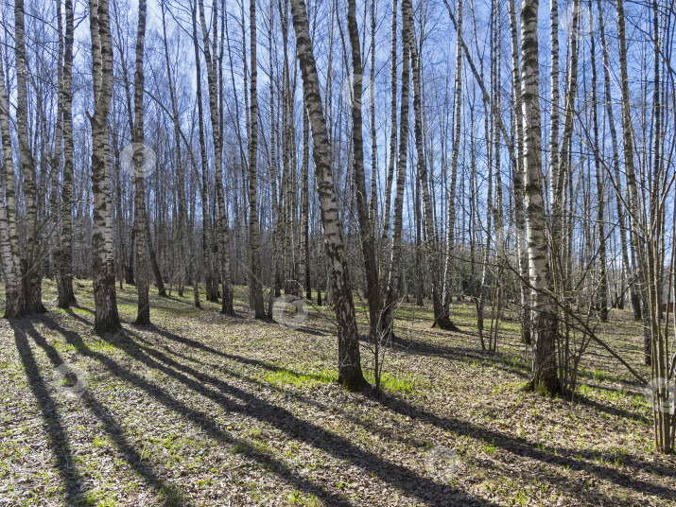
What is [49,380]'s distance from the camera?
561 cm

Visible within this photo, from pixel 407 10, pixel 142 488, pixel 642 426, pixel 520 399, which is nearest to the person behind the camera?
pixel 142 488

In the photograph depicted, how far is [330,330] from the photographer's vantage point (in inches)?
414

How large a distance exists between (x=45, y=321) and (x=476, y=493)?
34.1 ft

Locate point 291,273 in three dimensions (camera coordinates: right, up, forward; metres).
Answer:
(-2.23, -0.98, 19.66)

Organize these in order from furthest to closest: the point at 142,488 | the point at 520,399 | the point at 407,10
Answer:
the point at 407,10 → the point at 520,399 → the point at 142,488

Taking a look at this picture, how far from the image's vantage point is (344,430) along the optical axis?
4.28 metres

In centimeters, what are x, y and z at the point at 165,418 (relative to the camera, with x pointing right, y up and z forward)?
(-190, -182, 453)

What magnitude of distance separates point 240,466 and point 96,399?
2535 millimetres

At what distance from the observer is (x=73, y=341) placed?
25.8 feet

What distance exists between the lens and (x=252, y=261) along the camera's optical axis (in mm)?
11311

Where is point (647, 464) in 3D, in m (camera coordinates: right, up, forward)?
(2.65, -1.81, 3.45)

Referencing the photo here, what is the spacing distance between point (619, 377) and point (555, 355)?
2297 millimetres

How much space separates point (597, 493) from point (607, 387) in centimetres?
332

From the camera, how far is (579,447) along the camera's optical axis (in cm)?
383

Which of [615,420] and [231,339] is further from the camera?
[231,339]

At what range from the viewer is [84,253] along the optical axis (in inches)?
1412

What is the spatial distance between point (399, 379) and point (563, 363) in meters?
2.20

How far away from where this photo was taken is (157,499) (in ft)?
9.99

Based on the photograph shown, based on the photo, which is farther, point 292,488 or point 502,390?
point 502,390

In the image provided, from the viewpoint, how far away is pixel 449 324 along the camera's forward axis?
11111mm

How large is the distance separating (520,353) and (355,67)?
6.53 m

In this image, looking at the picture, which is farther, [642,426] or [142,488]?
[642,426]
